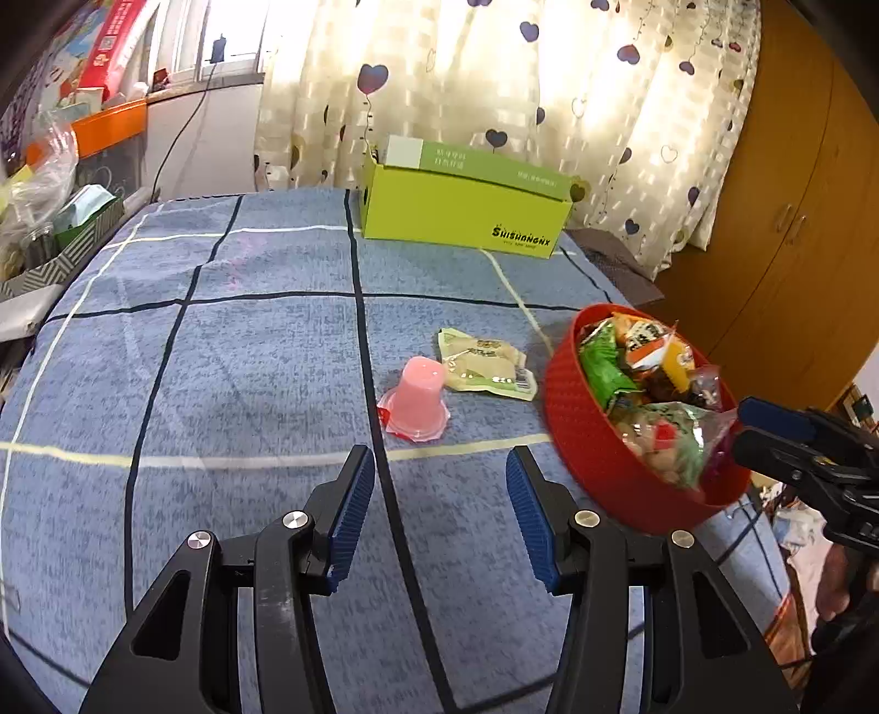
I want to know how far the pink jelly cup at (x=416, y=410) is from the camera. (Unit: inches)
8 inches

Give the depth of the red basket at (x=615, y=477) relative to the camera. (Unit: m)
0.18 meters

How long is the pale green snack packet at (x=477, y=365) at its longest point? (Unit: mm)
69 millimeters

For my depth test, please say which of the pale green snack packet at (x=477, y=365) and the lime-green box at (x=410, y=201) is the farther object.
The lime-green box

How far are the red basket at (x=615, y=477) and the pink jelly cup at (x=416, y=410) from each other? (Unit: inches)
5 inches

